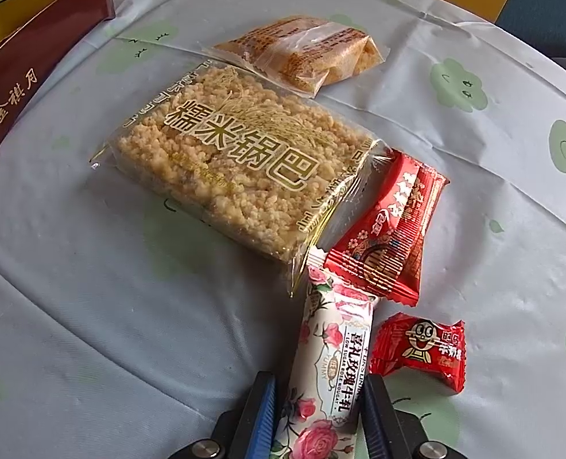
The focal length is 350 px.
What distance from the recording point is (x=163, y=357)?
11.7 cm

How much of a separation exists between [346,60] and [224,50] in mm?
66

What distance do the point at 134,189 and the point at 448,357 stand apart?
0.148 meters

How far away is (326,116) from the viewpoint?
0.153 metres

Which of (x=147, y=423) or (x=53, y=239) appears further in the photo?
(x=53, y=239)

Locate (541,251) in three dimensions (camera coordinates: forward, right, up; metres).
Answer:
(0.151, 0.136, -0.006)

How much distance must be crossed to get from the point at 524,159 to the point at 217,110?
0.597ft

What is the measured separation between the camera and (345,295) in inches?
4.65

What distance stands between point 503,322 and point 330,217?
0.299ft

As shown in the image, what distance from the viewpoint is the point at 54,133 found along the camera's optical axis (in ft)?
0.555

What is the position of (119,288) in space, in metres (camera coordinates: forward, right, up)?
(0.129, -0.065, -0.021)

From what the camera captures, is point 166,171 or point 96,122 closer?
point 166,171

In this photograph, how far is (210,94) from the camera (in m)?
0.157

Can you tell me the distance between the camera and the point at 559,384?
116 millimetres

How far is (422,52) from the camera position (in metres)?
0.225

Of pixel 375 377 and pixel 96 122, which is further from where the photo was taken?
pixel 96 122

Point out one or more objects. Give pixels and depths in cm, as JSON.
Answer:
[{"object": "small red candy", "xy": [421, 350], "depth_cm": 10.9}, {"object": "rose nougat bar", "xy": [324, 405], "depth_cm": 10.0}, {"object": "red packet", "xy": [392, 227], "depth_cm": 13.1}, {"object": "desk", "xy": [527, 210], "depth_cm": 16.3}]

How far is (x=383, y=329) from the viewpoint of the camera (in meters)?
0.123
